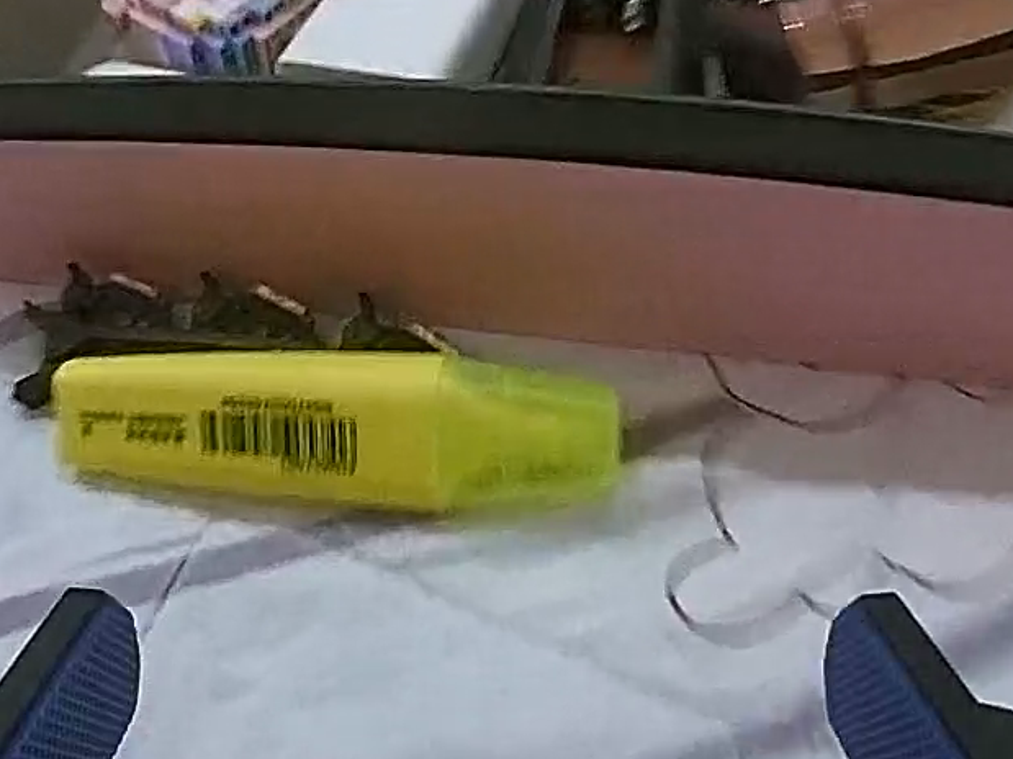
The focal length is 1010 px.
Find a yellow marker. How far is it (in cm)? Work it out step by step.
Location: (334, 427)
Edges: (332, 503), (342, 351)
Size in the image = √((342 − 332)² + (503 − 351)²) = 152 px
Real size ≈ 2.6 cm
Depth = focal length × real size / size in the image = 1010 × 2.6 / 152 = 17.3 cm
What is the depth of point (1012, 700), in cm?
13.8
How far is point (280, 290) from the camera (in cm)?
19.4
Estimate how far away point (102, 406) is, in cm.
17.7
